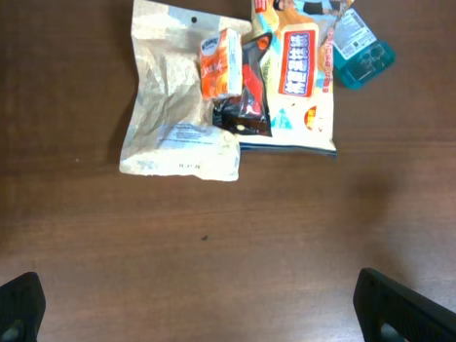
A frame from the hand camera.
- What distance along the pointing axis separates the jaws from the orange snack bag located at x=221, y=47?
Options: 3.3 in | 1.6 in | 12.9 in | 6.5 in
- 12.9 in
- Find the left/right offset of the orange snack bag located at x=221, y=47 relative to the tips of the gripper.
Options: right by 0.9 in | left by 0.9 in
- right by 0.9 in
